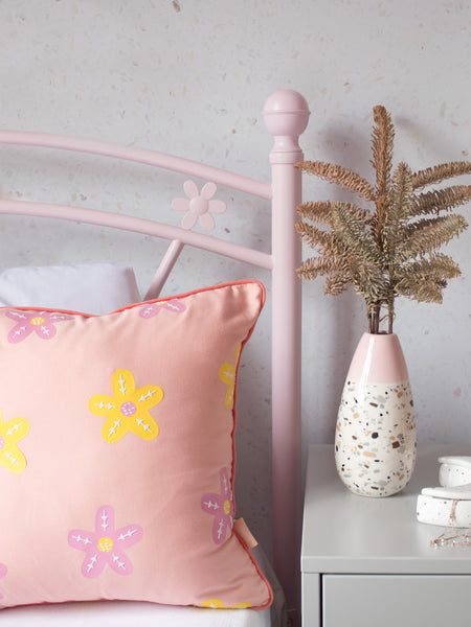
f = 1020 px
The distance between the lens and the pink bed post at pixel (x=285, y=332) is 1.59 metres.
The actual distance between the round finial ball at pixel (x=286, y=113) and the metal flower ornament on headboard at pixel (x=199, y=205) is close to 0.20 metres.
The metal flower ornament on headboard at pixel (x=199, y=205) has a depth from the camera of 1.61 metres.
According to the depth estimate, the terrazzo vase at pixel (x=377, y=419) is 1.41 metres from the camera.
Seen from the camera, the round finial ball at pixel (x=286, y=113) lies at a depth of 1.53 metres.
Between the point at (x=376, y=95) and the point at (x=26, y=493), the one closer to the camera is the point at (x=26, y=493).
